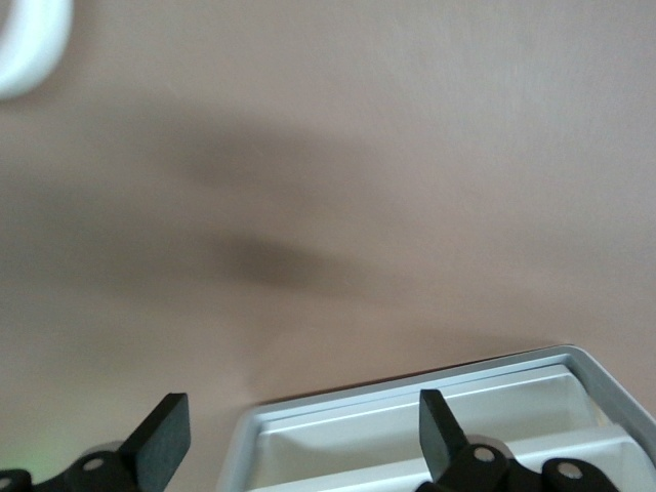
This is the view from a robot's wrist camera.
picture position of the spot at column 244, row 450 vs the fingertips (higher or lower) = Lower.
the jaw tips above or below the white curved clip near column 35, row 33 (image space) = Below.
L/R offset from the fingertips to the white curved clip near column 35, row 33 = Left by 159 millimetres.
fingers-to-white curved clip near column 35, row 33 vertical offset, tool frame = Up by 181 millimetres.
